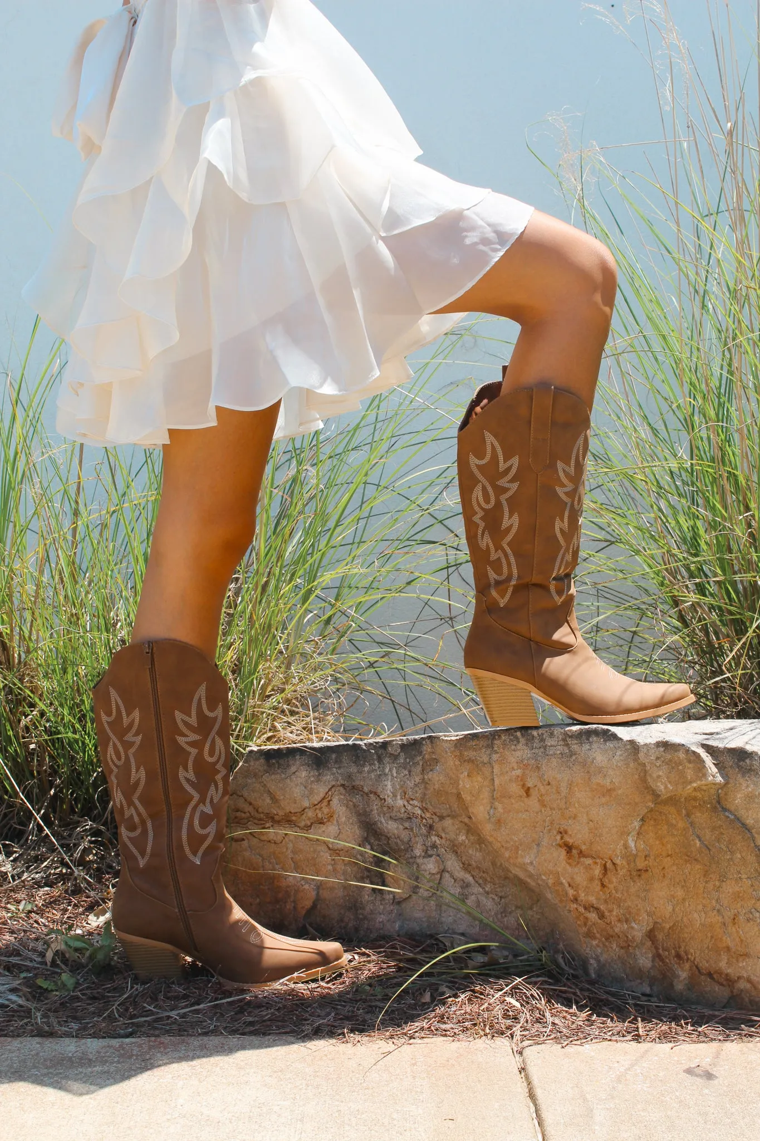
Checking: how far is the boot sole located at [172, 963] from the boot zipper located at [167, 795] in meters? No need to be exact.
approx. 0.2 m
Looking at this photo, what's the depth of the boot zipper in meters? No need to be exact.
approx. 1.7 m
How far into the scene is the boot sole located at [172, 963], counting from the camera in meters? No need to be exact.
approx. 1.7 m
